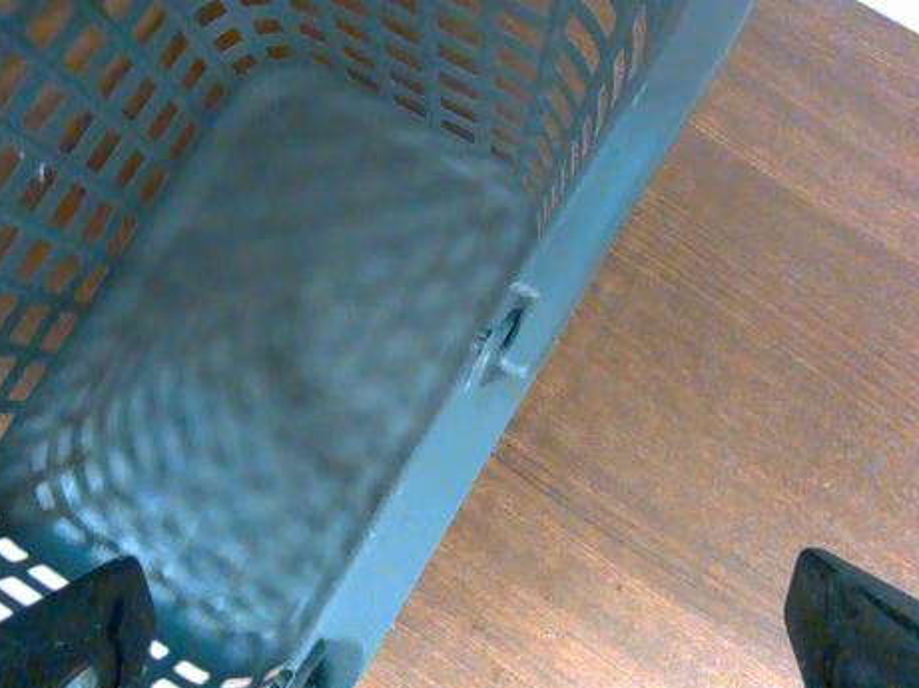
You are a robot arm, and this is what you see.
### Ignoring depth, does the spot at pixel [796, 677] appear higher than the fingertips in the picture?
no

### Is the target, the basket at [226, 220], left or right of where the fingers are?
left

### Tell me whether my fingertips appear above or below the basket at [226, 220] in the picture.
below

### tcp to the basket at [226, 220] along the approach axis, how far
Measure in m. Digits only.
0.352

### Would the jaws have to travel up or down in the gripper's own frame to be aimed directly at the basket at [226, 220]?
down

